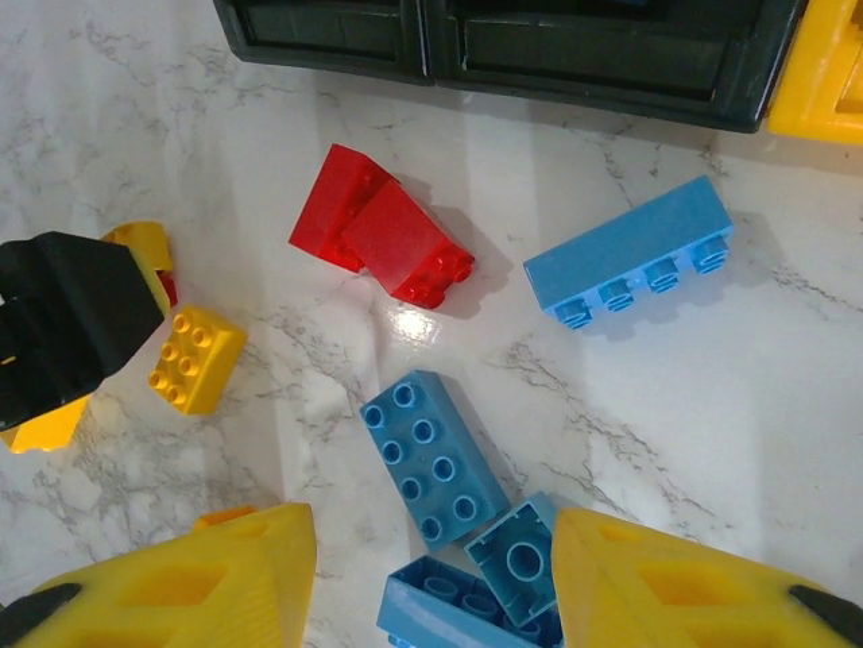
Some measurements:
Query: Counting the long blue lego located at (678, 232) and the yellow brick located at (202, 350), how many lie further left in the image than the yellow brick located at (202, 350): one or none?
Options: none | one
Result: none
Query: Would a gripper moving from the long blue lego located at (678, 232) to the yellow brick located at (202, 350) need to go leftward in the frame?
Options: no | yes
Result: yes
